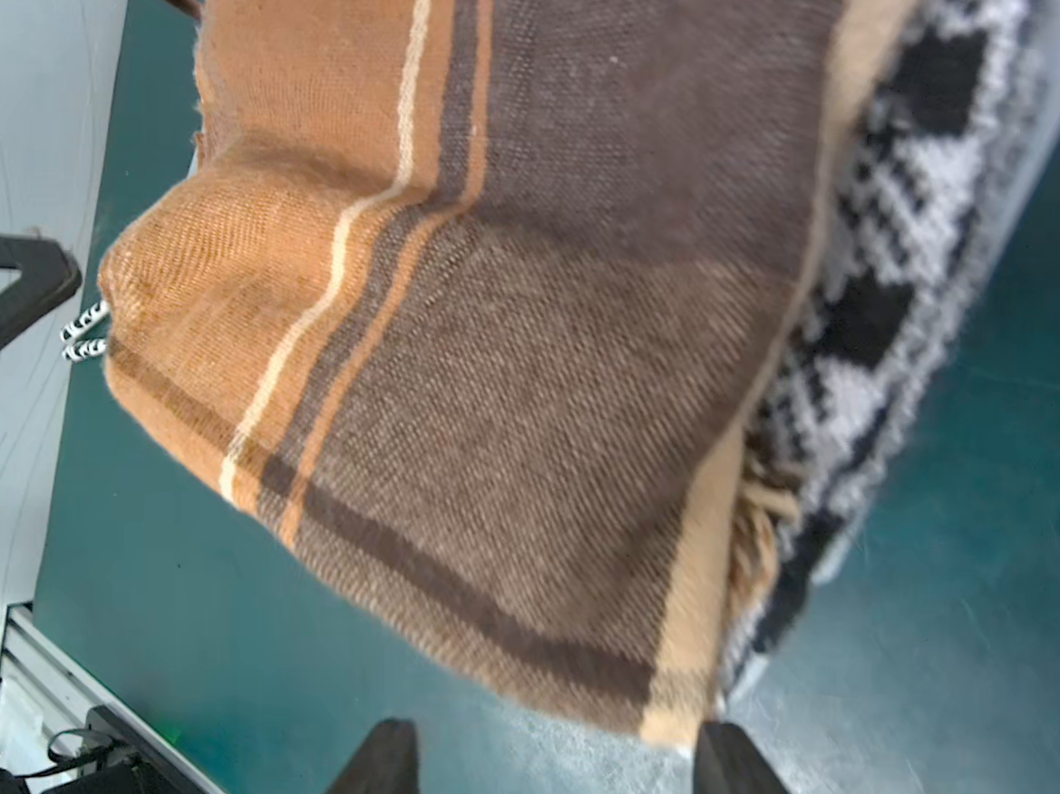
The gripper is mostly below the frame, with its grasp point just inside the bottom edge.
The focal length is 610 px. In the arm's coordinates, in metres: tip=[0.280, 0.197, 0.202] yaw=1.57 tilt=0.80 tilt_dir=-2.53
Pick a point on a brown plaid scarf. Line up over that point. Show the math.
Brown plaid scarf: at (460, 292)
Going straight down, the gripper lands at: (627, 705)
Offset right in the image ≈ -0.042 m
Offset up in the image ≈ 0.092 m
Image right, in the arm's axes = (cos(yaw), sin(yaw)) = (cos(1.57), sin(1.57)) = (0.001, 1.000)
Image up, in the arm's axes = (-sin(yaw), cos(yaw)) = (-1.000, 0.001)
Move = offset right · image right + offset up · image up = -0.042 · (0.001, 1.000) + 0.092 · (-1.000, 0.001) = (-0.092, -0.042) m
New position = tip + move = (0.280, 0.197) + (-0.092, -0.042) = (0.188, 0.155) m
Length of the move = √((-0.092)² + (-0.042)²) = 0.101 m
Lined up before the move (within 0.02 m)? 0.101 ≥ 0.02, so no
